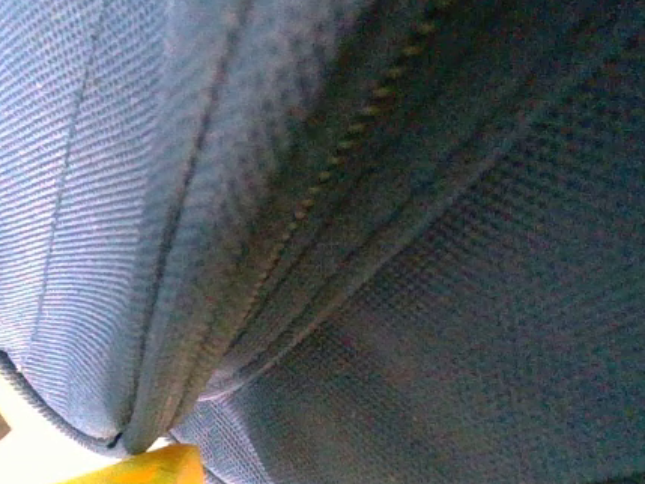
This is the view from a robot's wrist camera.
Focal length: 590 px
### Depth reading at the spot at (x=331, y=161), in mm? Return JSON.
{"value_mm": 53}

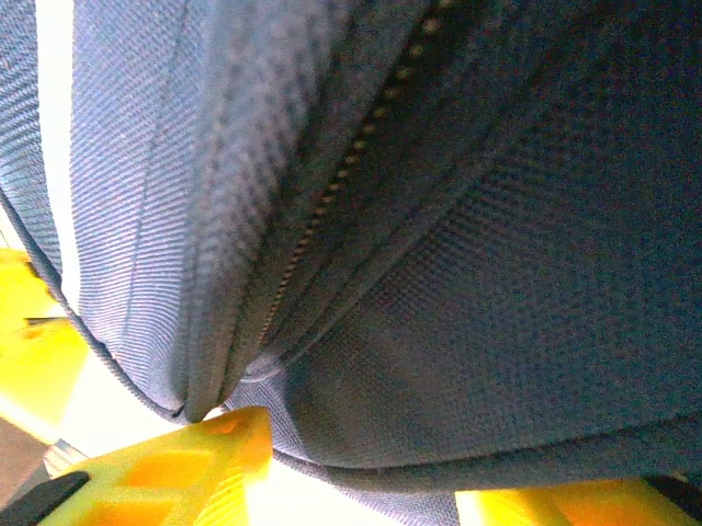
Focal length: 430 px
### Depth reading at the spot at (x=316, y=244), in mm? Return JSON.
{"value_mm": 62}

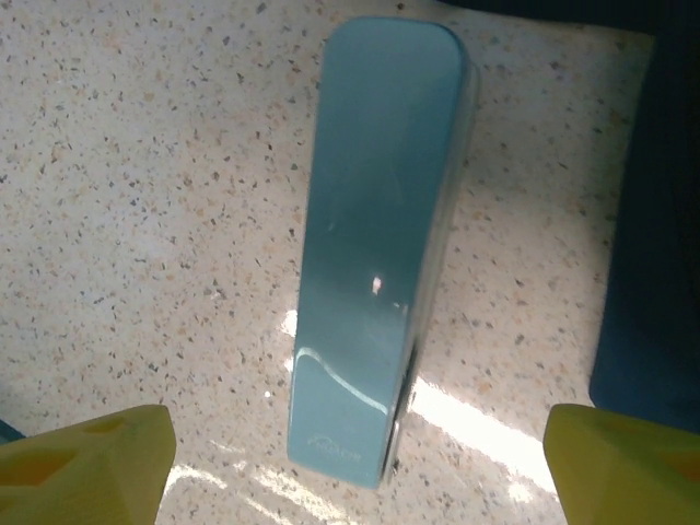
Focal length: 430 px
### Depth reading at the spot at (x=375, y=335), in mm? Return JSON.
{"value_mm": 117}

